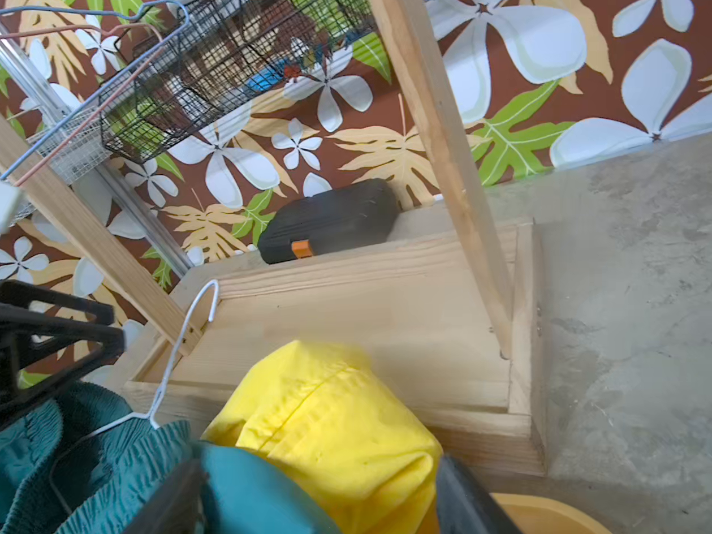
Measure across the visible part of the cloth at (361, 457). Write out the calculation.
Physical size ≈ 14.3 cm
Endpoints: (250, 370), (427, 508)
Apparent size = √((427 - 250)² + (508 - 370)²) = 224 px
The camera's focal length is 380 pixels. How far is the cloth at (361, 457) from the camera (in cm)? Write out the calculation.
Distance from the camera = focal length · physical size / apparent size = 380 · 14.3 / 224 = 24.3 cm
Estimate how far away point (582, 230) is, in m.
0.427
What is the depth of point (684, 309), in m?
0.313
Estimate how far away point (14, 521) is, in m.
0.271
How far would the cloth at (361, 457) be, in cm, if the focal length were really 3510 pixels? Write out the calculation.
Distance from the camera = focal length · physical size / apparent size = 3510 · 14.3 / 224 = 224.1 cm
